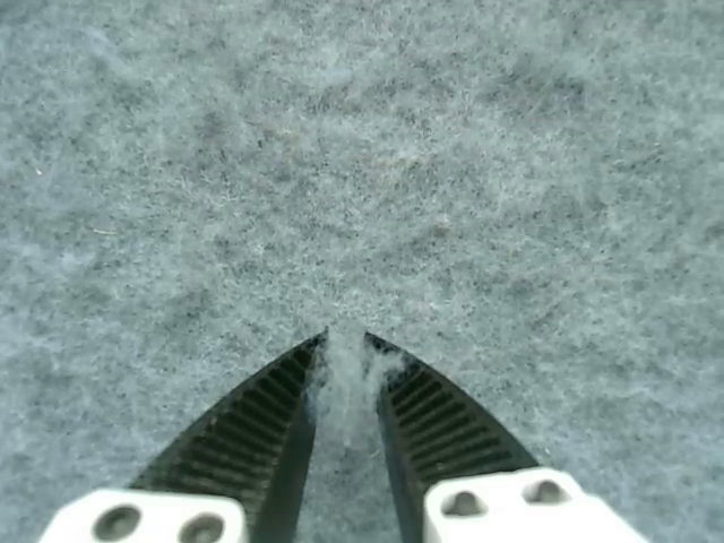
<question>Find the depth of the spot at 265,180. Give it in inches. Return JSON.</question>
<answer>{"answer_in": 5.7}</answer>
<question>Let me know the depth of the spot at 160,63. Give it in inches. Return JSON.</question>
<answer>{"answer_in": 5.8}</answer>
<question>how far the spot at 636,274 from the spot at 265,180
Give it in inches. Return JSON.</question>
<answer>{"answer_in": 4.2}</answer>
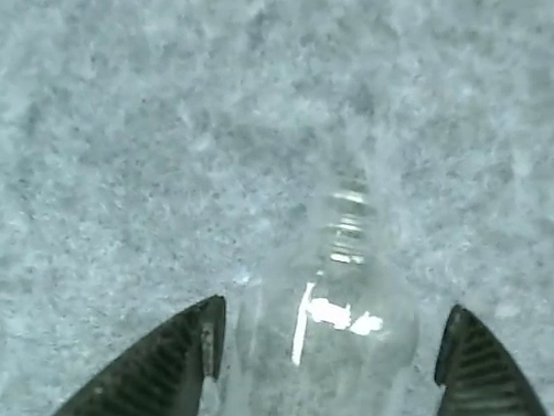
<question>Find the depth of the spot at 454,343. Give it in inches. Return JSON.</question>
<answer>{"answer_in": 4.2}</answer>
<question>Let me know the depth of the spot at 412,126. Give it in inches. Return JSON.</question>
<answer>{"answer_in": 5.0}</answer>
<question>how far the spot at 412,126 from the spot at 180,226
Give it in inches. Return JSON.</question>
<answer>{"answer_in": 2.6}</answer>
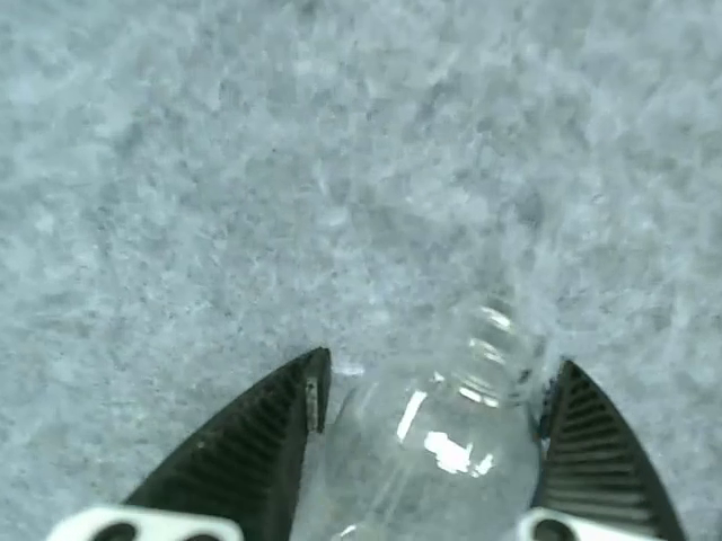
<question>Find the depth of the spot at 511,386. Give it in inches. Return JSON.</question>
<answer>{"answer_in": 4.5}</answer>
<question>Let me know the depth of the spot at 378,225. Give it in inches. Return JSON.</question>
<answer>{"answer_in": 4.3}</answer>
<question>how far the spot at 166,273 from the spot at 666,45
Give it in inches. Return JSON.</question>
<answer>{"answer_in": 4.4}</answer>
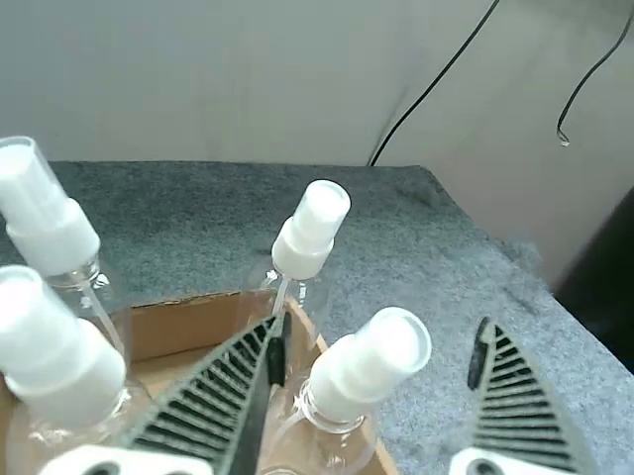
<question>Find the depth of the spot at 368,156. Give it in inches. Return JSON.</question>
<answer>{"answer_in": 20.6}</answer>
<question>Let me know the depth of the spot at 157,285. Give it in inches. Return JSON.</question>
<answer>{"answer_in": 11.8}</answer>
<question>how far the spot at 399,113 from the spot at 379,232
Give it in inches. Return JSON.</question>
<answer>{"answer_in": 6.1}</answer>
